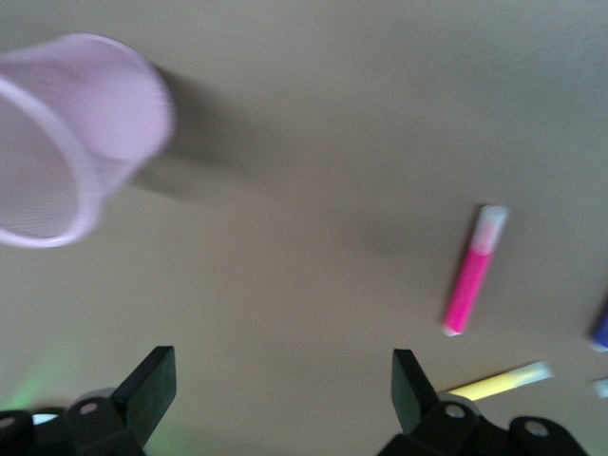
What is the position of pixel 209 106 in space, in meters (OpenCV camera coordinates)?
(-0.062, -0.080, 0.235)

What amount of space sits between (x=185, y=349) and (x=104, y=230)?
0.158 meters

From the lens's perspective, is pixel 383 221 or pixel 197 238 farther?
pixel 197 238

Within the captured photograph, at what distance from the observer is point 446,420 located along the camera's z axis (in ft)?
0.331

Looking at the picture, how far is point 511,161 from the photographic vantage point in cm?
23.6

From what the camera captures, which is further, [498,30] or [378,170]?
[378,170]

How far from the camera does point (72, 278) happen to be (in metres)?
0.343

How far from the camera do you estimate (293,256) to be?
0.986 feet

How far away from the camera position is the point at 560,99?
0.212 m

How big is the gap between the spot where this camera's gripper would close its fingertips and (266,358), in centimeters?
23.5

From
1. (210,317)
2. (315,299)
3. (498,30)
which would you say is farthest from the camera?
(210,317)

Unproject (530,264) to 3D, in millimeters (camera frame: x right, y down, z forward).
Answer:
(173, 25, 282)

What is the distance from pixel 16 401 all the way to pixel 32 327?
191 mm

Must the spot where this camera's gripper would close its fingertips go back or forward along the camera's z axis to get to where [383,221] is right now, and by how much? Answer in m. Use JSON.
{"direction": "forward", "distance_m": 0.108}

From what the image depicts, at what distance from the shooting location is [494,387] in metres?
0.364

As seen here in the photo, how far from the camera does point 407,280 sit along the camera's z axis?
305 mm

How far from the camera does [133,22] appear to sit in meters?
0.210

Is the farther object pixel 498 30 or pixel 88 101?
pixel 88 101

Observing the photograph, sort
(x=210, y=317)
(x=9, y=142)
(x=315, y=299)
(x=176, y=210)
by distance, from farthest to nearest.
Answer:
(x=210, y=317), (x=315, y=299), (x=176, y=210), (x=9, y=142)

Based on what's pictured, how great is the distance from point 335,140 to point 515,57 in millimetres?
110

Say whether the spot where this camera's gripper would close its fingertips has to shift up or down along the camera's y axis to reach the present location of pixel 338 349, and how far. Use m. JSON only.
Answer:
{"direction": "down", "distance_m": 0.054}

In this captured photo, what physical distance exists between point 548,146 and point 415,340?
0.662 feet

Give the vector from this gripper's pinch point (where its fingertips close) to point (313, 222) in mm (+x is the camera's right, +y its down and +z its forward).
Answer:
(16, -69, 115)

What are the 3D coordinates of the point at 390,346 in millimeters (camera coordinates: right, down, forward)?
(81, 110, 355)

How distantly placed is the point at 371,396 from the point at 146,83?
1.223 feet

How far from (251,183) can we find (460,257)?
16.9cm

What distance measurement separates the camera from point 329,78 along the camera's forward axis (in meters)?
0.218
